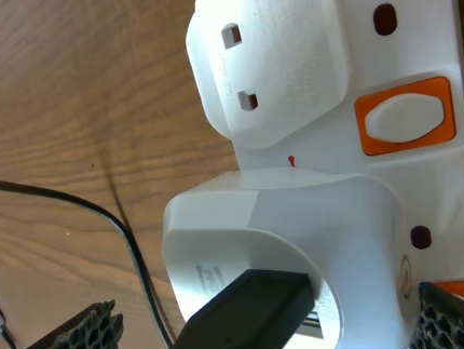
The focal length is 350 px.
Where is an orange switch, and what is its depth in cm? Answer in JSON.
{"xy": [397, 108], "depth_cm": 8.5}
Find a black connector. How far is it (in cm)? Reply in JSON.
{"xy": [236, 334], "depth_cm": 5.8}
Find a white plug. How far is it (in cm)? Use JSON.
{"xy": [268, 52], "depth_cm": 9.5}
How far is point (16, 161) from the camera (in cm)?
27.7
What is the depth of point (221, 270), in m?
0.088
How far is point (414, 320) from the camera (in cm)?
7.9
